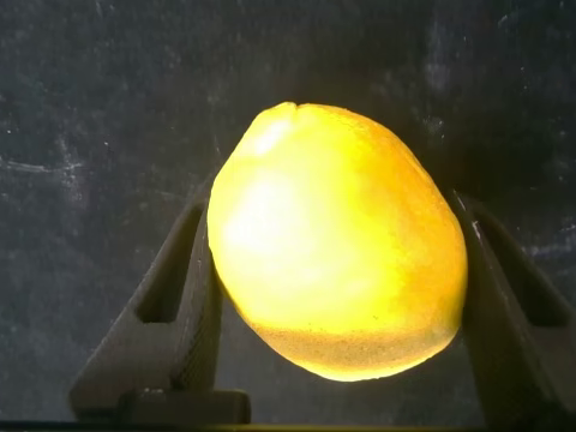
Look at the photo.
Estimate depth: the lemon at pixel (337, 245). No need to be exact. Answer in a sentence. Answer: Measured from the camera, the lemon at pixel (337, 245) is 8 centimeters away.
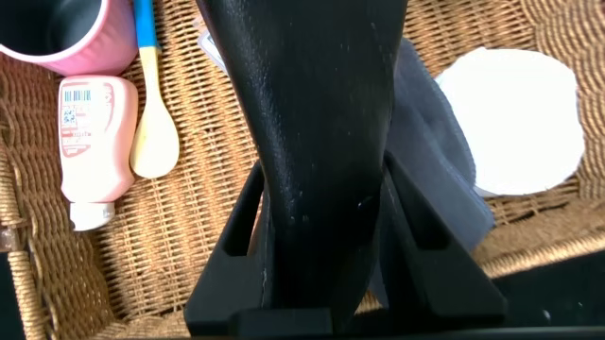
Estimate depth: pixel (198, 229). No need to be exact. Answer in a sentence. Answer: Measured from the camera, pixel (198, 229) is 24 centimeters away.
